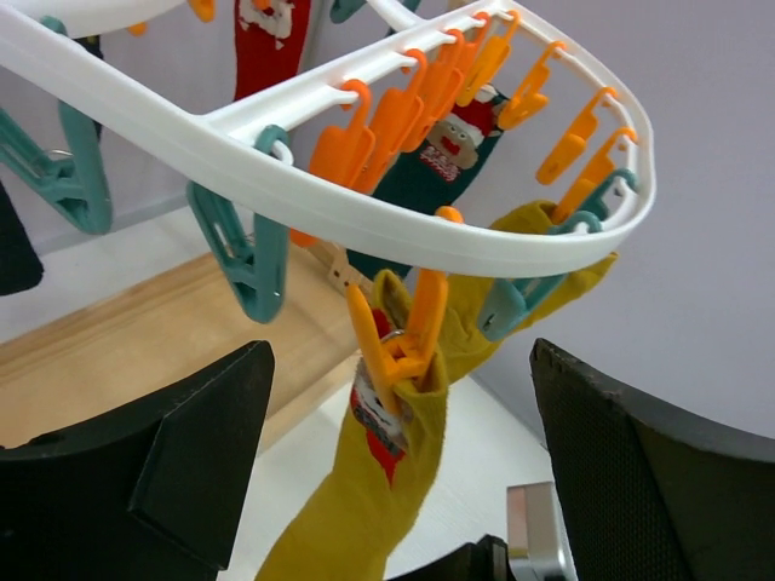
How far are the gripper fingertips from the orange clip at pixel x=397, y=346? About 0.2 cm.
